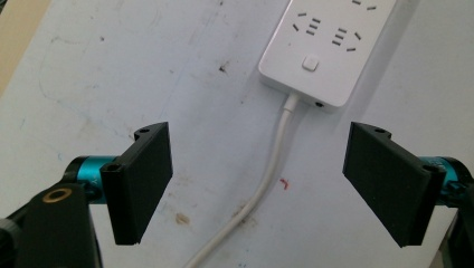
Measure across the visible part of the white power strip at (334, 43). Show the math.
True size ~ 8.5 cm
Edge pixels: (282, 18), (366, 59)
Apparent size = sqrt((366 - 282)**2 + (59 - 18)**2) = 93 px
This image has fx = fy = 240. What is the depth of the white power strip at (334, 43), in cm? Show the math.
Distance = focal length * true size / apparent size = 240 * 8.5 / 93 = 21.9 cm
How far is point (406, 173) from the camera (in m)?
0.072
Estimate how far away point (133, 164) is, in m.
0.075
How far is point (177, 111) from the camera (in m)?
0.265
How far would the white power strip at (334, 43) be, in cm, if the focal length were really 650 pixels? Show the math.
Distance = focal length * true size / apparent size = 650 * 8.5 / 93 = 59.4 cm
